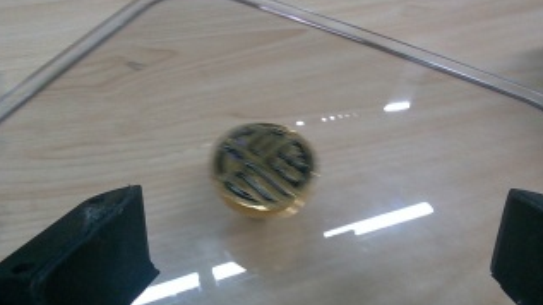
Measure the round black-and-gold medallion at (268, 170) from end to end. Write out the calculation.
Real size ≈ 3.0 cm
Edges: (213, 170), (314, 170)
Size in pixels = 314 − 213 = 101 px
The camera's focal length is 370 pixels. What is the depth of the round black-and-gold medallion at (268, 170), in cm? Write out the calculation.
Distance from the camera = focal length × real size ÷ size in pixels = 370 × 3.0 ÷ 101 = 11.0 cm
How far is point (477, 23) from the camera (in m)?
0.222
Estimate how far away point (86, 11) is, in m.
0.202
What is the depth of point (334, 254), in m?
0.135
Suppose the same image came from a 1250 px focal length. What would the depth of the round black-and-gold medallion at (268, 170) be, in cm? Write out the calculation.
Distance from the camera = focal length × real size ÷ size in pixels = 1250 × 3.0 ÷ 101 = 37.1 cm
